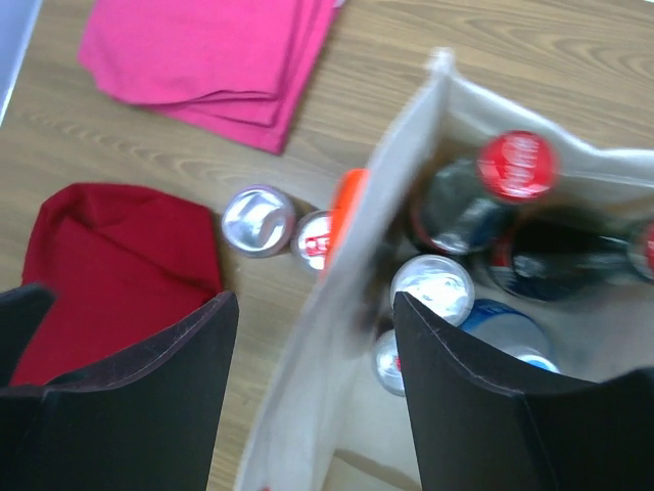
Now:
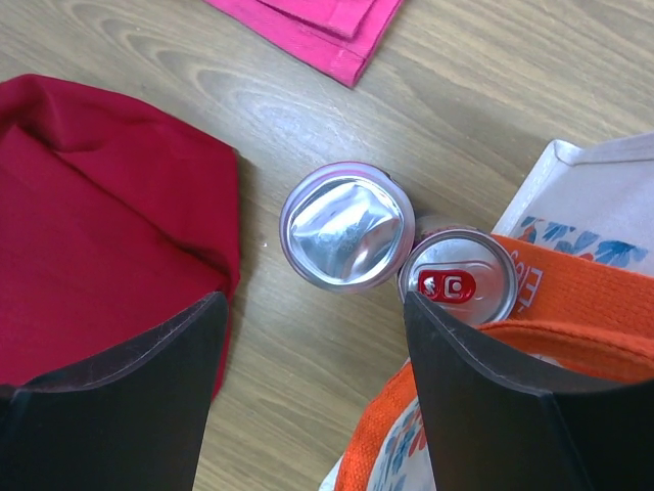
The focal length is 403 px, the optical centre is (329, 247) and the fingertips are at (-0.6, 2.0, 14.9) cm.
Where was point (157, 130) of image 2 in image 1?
[157, 203]
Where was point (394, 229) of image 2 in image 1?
[280, 214]
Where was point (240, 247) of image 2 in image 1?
[221, 273]
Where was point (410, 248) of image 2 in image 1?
[293, 225]
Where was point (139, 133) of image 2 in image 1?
[146, 207]
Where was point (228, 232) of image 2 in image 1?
[210, 261]
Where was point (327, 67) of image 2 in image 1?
[259, 144]
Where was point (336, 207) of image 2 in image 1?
[248, 207]
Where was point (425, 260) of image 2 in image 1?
[306, 232]
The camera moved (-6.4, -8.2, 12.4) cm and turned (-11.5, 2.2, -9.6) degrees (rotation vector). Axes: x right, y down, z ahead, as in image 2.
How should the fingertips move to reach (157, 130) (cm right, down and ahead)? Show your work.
In image 1: (157, 203)
Lens distortion: small
With the camera's turn undone = (157, 203) rotated by (11.5, -2.2, 9.6) degrees = (146, 85)
Disparity in y = 85 - 130 = -45 px
Pixels from centre = 85 - 247 = -162 px
Depth = (focal length * move down - pixels from centre * move ahead) / disparity = (403 * (-8.2) - (-162) * 12.4) / (-45) = (-3304.6 - (-2008.8)) / (-45) = -1295.8 / (-45) = 28.8 cm
Right of the camera: about -12.4 cm
Down from the camera: about -8.4 cm
From the fingertips = (right, down, depth) - fingertips = (-12.4, -8.4, 28.8) - (-0.6, 2.0, 14.9) = (-11.8, -10.4, 13.9) cm
Would the fingertips close on that exact spot? no
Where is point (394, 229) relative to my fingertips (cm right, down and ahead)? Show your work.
In image 1: (280, 214)
Lens distortion: small
With the camera's turn undone = (280, 214) rotated by (11.5, -2.2, 9.6) degrees = (275, 120)
Disparity in x = 275 - 394 = -119 px
Pixels from centre = 275 - 329 = -54 px
Depth = (focal length * move right - pixels from centre * move ahead) / disparity = (403 * (-6.4) - (-54) * 12.4) / (-119) = (-2579.2 - (-669.6)) / (-119) = -1909.6 / (-119) = 16.0 cm
Right of the camera = (x - centre x) * depth / focal length = (394 - 329) * 16.0 / 403 = 2.6 cm
Down from the camera = (y - centre y) * depth / focal length = (229 - 247) * 16.0 / 403 = -0.7 cm
From the fingertips = (right, down, depth) - fingertips = (2.6, -0.7, 16.0) - (-0.6, 2.0, 14.9) = (3.2, -2.7, 1.1) cm
Would the fingertips close on that exact spot? no
